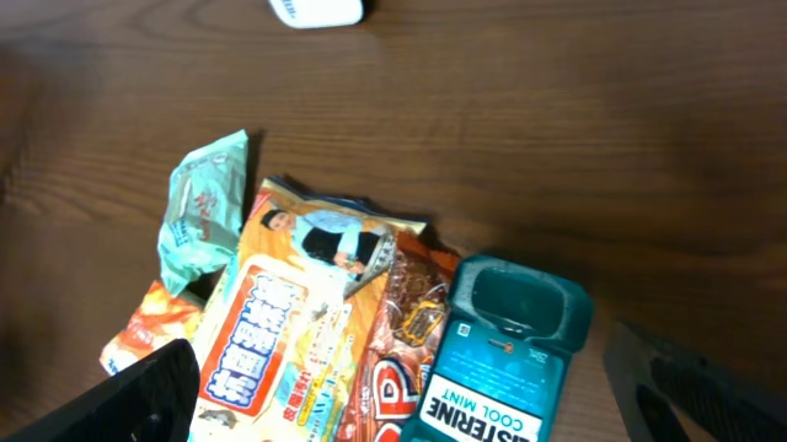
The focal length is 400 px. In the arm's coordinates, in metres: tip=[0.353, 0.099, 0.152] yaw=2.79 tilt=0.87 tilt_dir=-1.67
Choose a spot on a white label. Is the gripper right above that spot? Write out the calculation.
White label: at (469, 416)
Spot straight below the gripper: (457, 379)
Error right in the image: about 0.004 m
Error up in the image: about -0.018 m
Image right, in the arm's axes = (cos(yaw), sin(yaw)) = (cos(2.79), sin(2.79)) = (-0.939, 0.344)
Image up, in the arm's axes = (-sin(yaw), cos(yaw)) = (-0.344, -0.939)
Move = error right * image right + error up * image up = 0.004 * (-0.939, 0.344) + (-0.018) * (-0.344, -0.939) = (0.002, 0.018) m
Goal = tip + move = (0.353, 0.099) + (0.002, 0.018) = (0.355, 0.117) m
Distance to move = sqrt(0.002^2 + 0.018^2) = 0.018 m
Lined up (within 0.02 m)? 0.018 < 0.02, so yes
